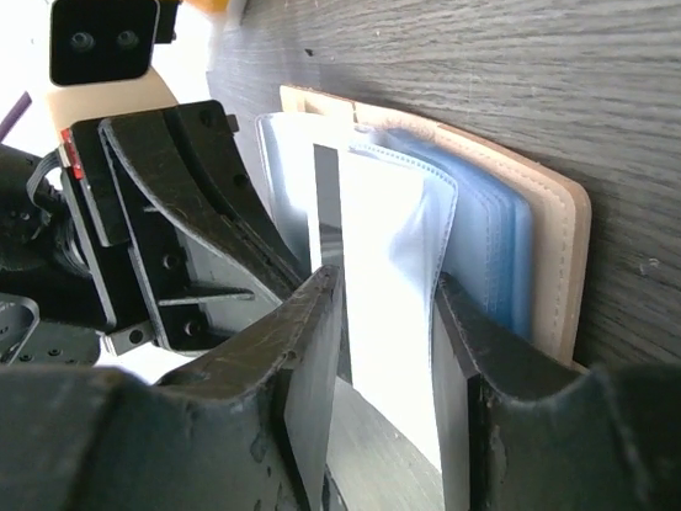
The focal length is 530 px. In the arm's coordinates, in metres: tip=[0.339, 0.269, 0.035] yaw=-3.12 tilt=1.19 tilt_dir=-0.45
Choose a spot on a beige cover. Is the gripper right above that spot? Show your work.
Beige cover: pixel (556, 197)
Going straight down, the gripper lands at: (391, 275)
Error right in the image ≈ 0.044 m
Error up in the image ≈ 0.040 m
Image right, in the arm's axes = (cos(yaw), sin(yaw)) = (cos(-3.12), sin(-3.12)) = (-1.000, -0.022)
Image up, in the arm's axes = (-sin(yaw), cos(yaw)) = (0.022, -1.000)
Move = error right × image right + error up × image up = 0.044 × (-1.000, -0.022) + 0.040 × (0.022, -1.000) = (-0.043, -0.041) m
Target = tip + move = (0.339, 0.269) + (-0.043, -0.041) = (0.296, 0.228) m
Distance to move = √((-0.043)² + (-0.041)²) = 0.059 m
Lined up (within 0.02 m)? 0.059 ≥ 0.02, so no
